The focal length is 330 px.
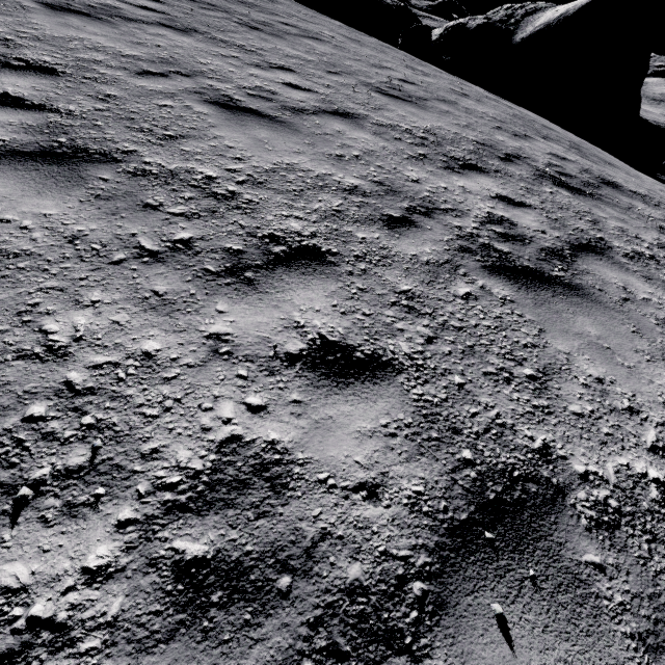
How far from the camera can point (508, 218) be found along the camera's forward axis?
4219 mm

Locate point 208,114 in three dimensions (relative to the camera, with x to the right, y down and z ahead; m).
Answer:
(-1.53, -2.68, 4.09)

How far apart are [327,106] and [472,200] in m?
2.97

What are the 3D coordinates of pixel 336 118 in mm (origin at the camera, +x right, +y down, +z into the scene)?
(56, -3306, 5148)

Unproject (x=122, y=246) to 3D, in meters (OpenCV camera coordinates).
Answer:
(-1.44, -0.59, 2.28)

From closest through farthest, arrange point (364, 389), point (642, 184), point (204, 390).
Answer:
point (204, 390) → point (364, 389) → point (642, 184)

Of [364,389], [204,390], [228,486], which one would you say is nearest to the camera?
[228,486]

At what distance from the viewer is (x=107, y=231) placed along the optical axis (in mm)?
2342

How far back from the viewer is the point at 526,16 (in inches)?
721

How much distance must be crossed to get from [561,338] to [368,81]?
738 centimetres

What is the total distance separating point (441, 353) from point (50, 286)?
8.09 ft

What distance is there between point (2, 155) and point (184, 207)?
144 cm

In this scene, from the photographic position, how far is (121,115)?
11.6ft

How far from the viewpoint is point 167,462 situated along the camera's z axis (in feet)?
4.82

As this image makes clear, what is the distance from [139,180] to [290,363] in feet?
7.26

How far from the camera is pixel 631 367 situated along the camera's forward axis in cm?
274

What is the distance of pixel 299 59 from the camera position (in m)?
7.18

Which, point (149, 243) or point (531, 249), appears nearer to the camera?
point (149, 243)

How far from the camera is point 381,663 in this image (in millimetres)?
1201

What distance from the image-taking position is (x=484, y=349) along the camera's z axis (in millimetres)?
2459

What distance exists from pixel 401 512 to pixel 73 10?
879cm

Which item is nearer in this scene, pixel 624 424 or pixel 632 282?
pixel 624 424

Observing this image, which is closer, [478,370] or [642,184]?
[478,370]
